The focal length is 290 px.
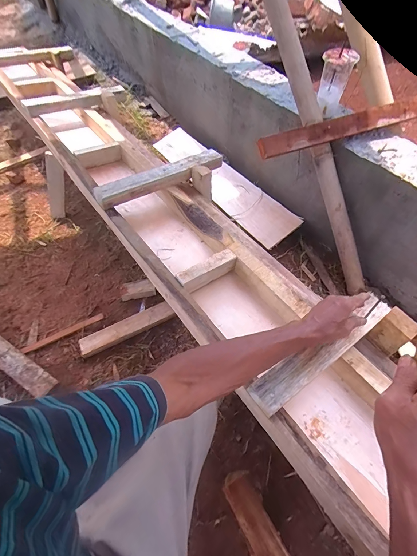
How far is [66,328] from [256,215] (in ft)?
2.529

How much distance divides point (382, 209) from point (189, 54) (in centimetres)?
101.4

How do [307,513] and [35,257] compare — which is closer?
[307,513]

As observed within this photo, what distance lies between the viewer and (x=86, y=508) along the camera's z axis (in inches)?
16.75

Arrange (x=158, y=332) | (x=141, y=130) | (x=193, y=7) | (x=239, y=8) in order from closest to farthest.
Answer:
(x=158, y=332), (x=141, y=130), (x=239, y=8), (x=193, y=7)

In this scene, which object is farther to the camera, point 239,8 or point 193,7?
point 193,7

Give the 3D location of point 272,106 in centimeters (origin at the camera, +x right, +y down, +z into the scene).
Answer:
(21.2, -56.3, 94.9)

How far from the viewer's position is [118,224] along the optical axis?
0.759 metres

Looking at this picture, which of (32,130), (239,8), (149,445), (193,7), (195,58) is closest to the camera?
(149,445)

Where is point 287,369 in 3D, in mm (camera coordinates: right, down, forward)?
(139, 162, 508)

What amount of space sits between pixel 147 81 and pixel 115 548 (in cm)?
192.6

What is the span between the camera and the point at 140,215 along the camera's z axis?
879 millimetres

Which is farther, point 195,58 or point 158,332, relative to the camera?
point 195,58

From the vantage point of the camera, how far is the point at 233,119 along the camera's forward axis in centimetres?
116.5

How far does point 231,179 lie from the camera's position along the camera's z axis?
1207 millimetres

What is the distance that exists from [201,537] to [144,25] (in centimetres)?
189.1

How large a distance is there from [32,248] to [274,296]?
0.907 meters

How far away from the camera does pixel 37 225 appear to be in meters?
1.156

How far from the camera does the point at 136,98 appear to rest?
170.7cm

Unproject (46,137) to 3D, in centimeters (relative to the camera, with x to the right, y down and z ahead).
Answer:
(-55.5, -48.1, 99.2)

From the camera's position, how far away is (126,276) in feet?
3.378

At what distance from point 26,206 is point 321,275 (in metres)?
1.198

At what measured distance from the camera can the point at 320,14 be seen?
1.643 m
